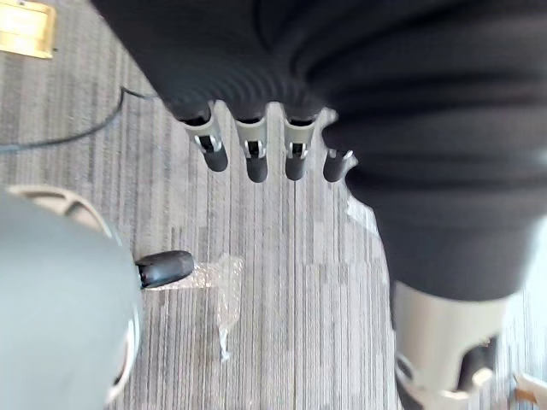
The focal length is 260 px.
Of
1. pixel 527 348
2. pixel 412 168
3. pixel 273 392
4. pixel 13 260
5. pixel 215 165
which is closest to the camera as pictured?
pixel 412 168

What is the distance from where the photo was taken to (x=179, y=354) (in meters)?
0.55

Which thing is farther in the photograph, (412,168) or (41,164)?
(41,164)

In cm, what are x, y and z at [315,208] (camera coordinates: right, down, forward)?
(9.8, -1.2, 71.5)

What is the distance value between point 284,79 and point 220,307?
59.8 centimetres

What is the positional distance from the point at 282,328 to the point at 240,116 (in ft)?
2.06

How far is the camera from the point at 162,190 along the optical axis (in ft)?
1.85

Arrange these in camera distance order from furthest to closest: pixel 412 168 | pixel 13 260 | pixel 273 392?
pixel 273 392
pixel 13 260
pixel 412 168

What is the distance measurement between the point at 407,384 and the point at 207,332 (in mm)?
579

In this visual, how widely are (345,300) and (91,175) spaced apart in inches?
26.50

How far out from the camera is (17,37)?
0.47 metres

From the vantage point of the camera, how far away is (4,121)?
46.1 cm

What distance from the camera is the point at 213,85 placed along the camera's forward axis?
81mm

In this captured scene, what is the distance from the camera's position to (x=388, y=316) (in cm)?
77.9

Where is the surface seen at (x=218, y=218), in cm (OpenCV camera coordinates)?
(-14.6, 1.2, 61.1)

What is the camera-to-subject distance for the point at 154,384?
52.9 cm

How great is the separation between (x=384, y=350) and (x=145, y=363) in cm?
63.3

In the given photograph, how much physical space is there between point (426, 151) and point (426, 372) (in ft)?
0.20

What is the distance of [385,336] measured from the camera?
2.526ft

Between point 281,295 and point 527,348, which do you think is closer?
point 281,295

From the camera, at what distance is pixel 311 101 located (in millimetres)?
86

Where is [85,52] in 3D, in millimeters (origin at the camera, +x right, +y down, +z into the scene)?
(-394, -326, 524)

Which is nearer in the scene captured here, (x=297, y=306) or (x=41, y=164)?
(x=41, y=164)
